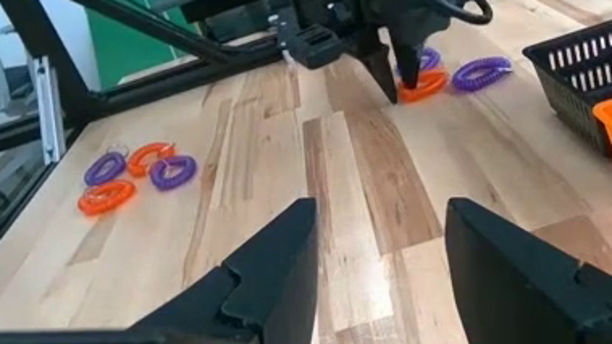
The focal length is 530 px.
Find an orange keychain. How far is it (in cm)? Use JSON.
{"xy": [154, 152], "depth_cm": 57.0}
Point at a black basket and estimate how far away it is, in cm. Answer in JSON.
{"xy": [586, 62], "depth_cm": 40.7}
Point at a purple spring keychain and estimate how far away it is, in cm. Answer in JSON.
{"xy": [483, 71], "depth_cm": 50.8}
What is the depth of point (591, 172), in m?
0.343
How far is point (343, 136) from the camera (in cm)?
48.8
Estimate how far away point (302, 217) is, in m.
0.094
